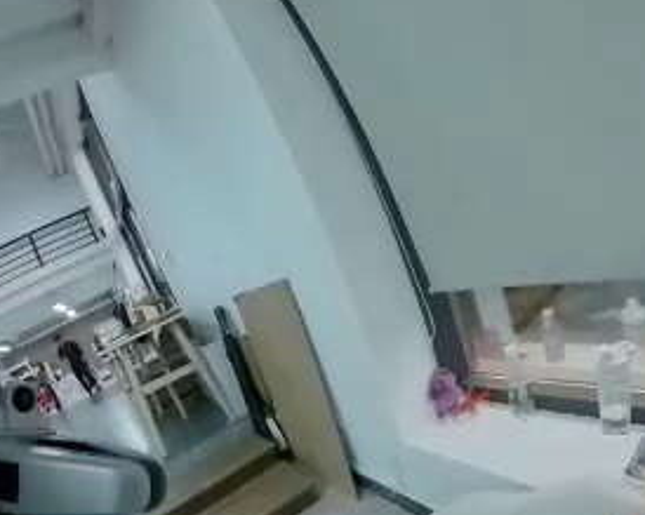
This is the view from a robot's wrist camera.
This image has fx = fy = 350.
| camera-to-surface at column 488, row 161 distance | 86.2 centimetres |
| depth to the surface at column 304, row 48 | 115.7 centimetres |
| depth at the surface at column 241, row 403 | 203.1 centimetres |
| lens-to-surface at column 544, row 189 distance | 76.6 centimetres |
| depth to the surface at column 253, row 316 | 167.2 centimetres |
| viewer distance to the surface at column 121, row 57 | 184.9 centimetres |
| distance camera to the surface at column 542, row 128 | 72.4 centimetres |
| d(the surface at column 488, row 161, the surface at column 253, row 316) | 120.6 centimetres |
